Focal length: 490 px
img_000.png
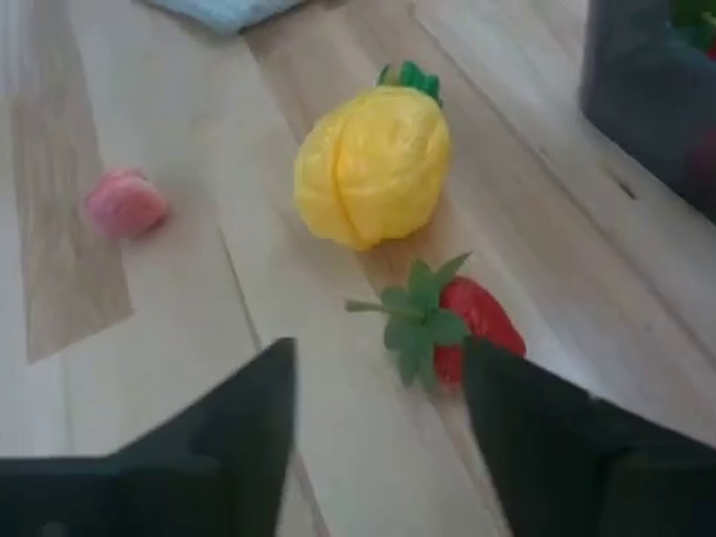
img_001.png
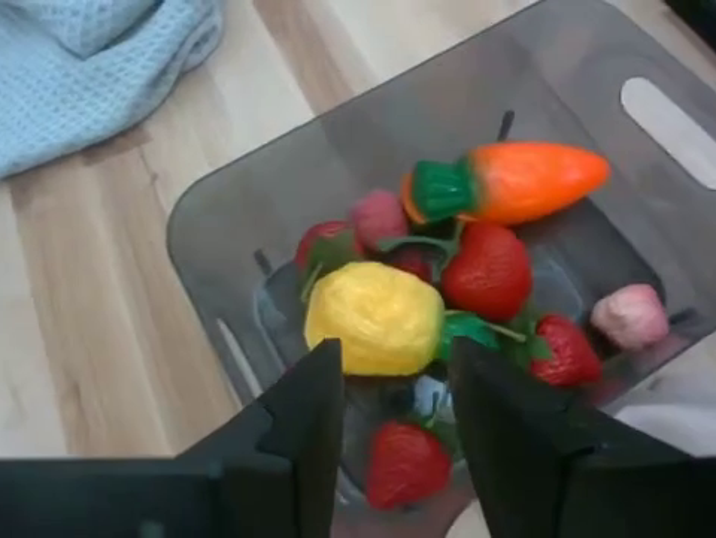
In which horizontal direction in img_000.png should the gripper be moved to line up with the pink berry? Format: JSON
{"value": "left"}

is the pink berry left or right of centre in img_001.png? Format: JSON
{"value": "right"}

